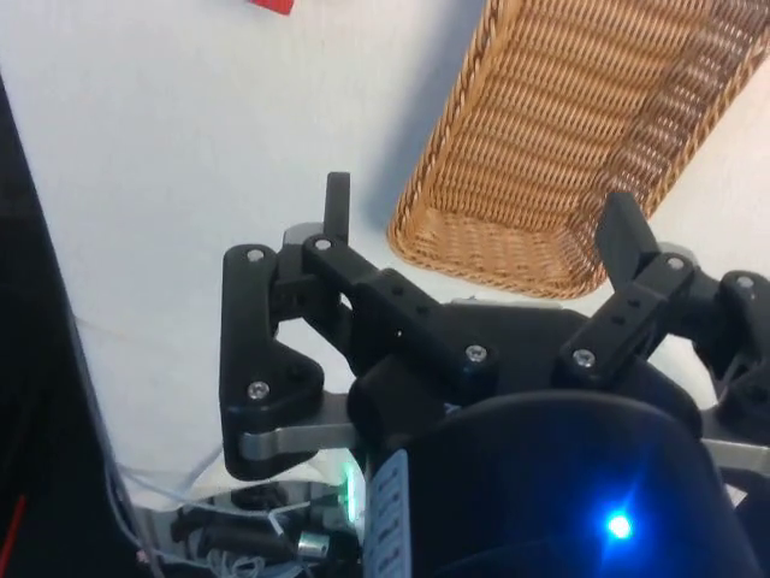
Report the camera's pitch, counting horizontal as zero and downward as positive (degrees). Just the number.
48
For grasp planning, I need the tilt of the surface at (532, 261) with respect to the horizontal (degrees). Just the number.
74
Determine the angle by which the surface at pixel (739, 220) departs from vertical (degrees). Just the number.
90
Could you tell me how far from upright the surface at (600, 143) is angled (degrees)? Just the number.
87
